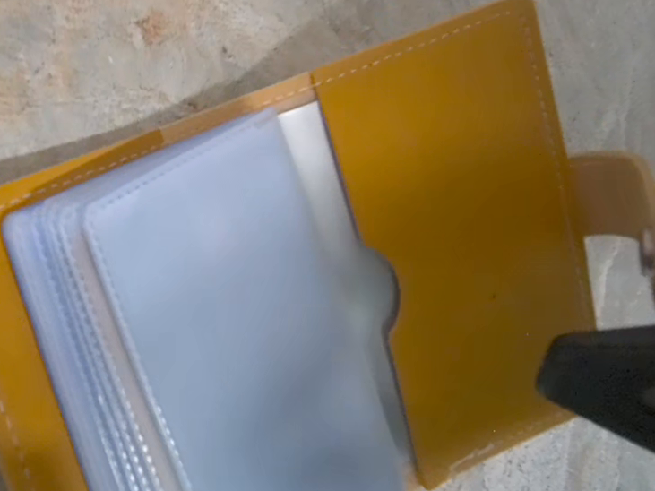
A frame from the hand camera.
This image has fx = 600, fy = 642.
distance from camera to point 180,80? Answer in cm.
13.7 cm
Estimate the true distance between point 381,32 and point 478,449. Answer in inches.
4.5 in
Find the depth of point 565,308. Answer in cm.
18.7 cm
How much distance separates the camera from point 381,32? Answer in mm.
201 mm
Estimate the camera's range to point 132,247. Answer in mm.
103 mm
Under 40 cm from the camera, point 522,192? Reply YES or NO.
YES
